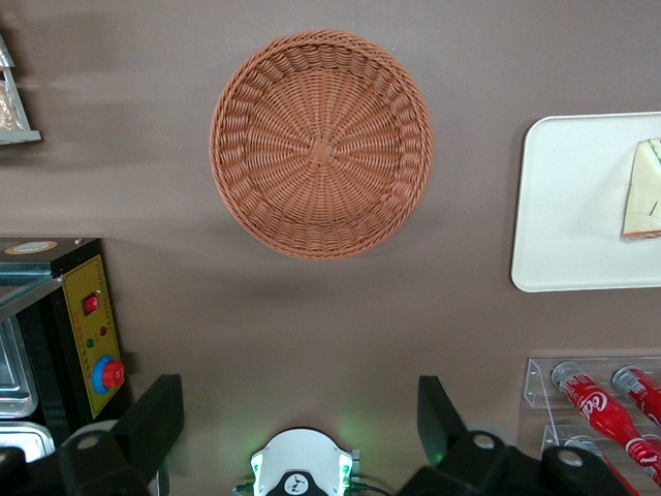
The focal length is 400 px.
The camera sees the tray @ (568, 208) at a depth of 60 centimeters.
Looking at point (431, 358) and point (480, 96), what sits nearer the lens is point (480, 96).
Of the sandwich @ (642, 192) and point (359, 396), nearest the camera position is the sandwich @ (642, 192).
